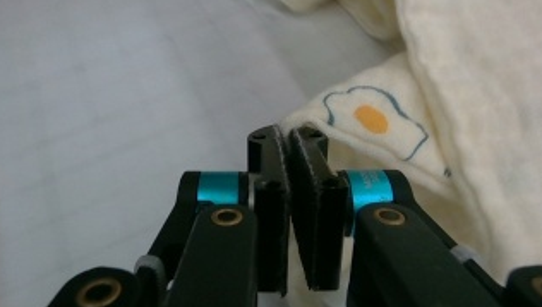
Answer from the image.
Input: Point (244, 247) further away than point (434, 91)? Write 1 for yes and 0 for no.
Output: 0
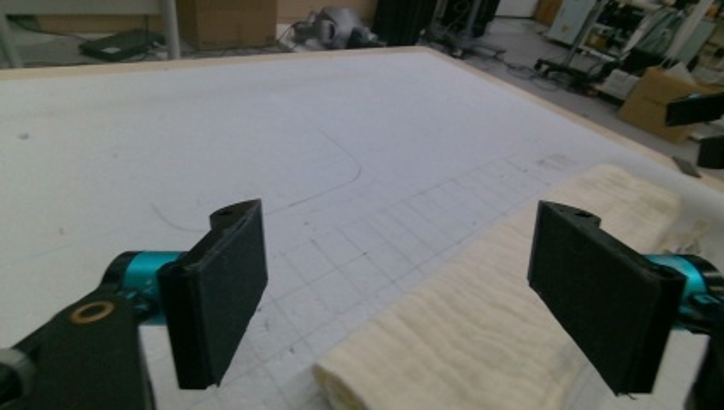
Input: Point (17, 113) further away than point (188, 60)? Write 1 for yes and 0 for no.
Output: 0
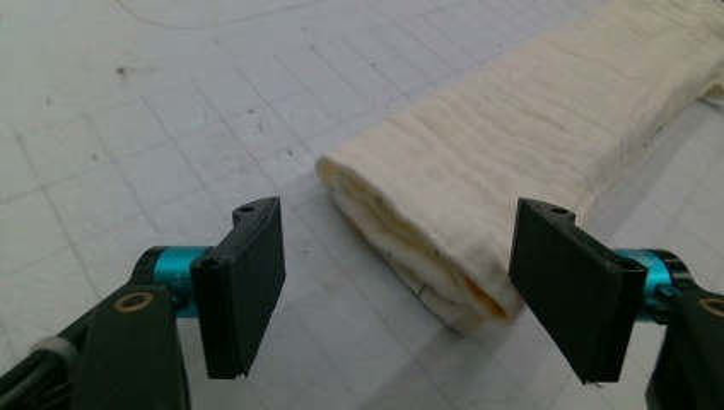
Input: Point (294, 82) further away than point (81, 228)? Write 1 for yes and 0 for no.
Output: 1
